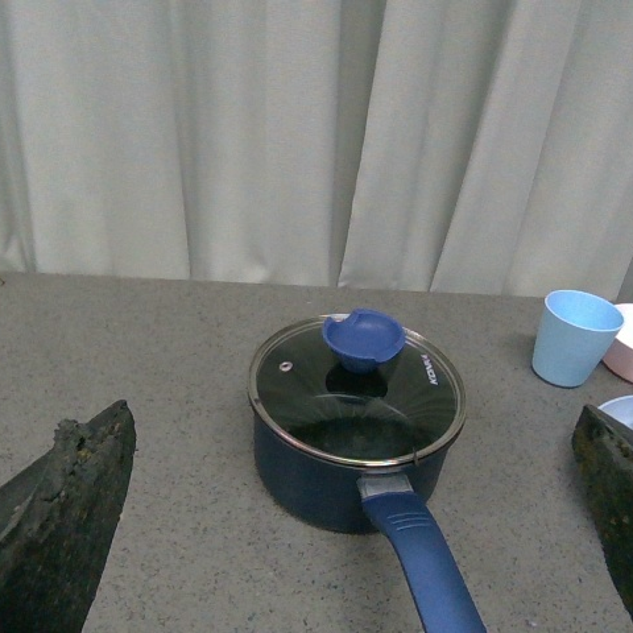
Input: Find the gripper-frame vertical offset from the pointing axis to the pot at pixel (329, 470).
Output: down 18.9 centimeters
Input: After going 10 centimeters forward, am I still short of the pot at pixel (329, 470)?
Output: yes
